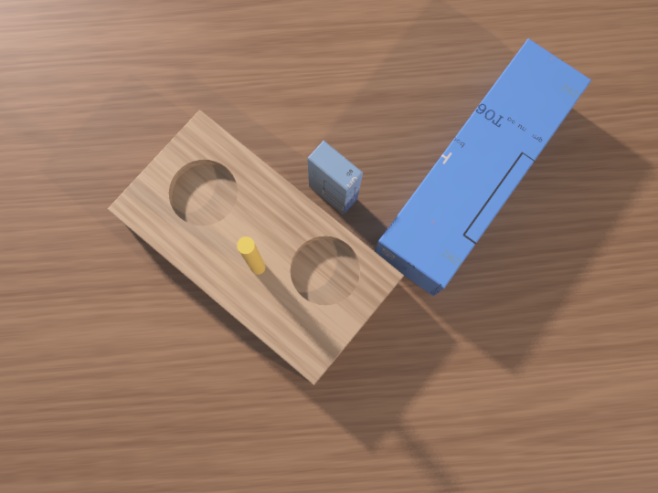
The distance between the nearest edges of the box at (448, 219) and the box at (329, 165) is 3.0 centimetres.
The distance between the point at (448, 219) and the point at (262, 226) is 11.1 centimetres.
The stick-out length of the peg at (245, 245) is 6.8 centimetres.
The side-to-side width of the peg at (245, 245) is 0.9 centimetres.
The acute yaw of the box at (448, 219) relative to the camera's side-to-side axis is 54 degrees.
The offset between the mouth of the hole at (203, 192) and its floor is 0.9 centimetres.
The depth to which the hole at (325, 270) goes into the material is 0.9 centimetres.
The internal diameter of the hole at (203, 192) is 4.2 centimetres.
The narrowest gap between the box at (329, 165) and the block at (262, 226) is 1.2 centimetres.
